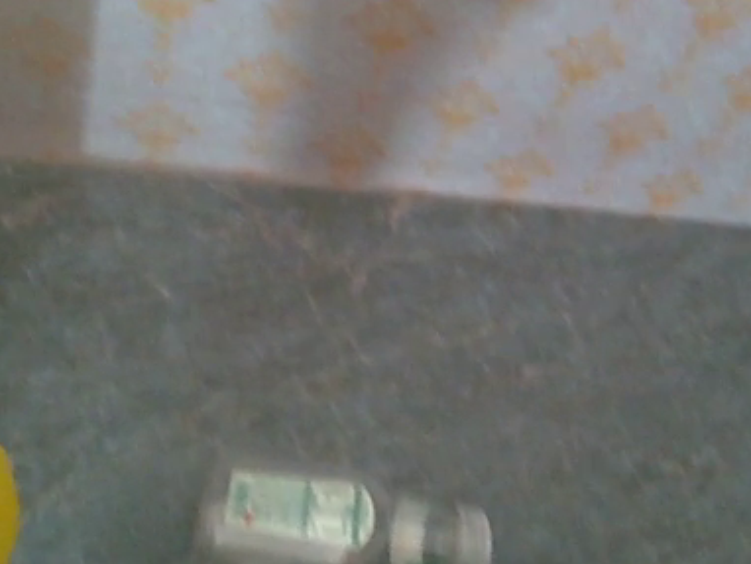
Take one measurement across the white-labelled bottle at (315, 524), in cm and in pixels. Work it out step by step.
True span ≈ 16.0 cm
Opposite edges: (200, 511), (489, 545)
Span in the image = √((489 - 200)² + (545 - 511)²) = 291 px
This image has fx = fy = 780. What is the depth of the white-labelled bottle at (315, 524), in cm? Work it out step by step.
Distance from the camera = focal length · true span / span in the image = 780 · 16.0 / 291 = 42.9 cm
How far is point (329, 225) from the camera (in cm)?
59.2
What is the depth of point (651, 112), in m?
0.589
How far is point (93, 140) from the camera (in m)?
0.566
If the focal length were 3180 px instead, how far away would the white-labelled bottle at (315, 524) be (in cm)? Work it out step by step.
Distance from the camera = focal length · true span / span in the image = 3180 · 16.0 / 291 = 174.8 cm
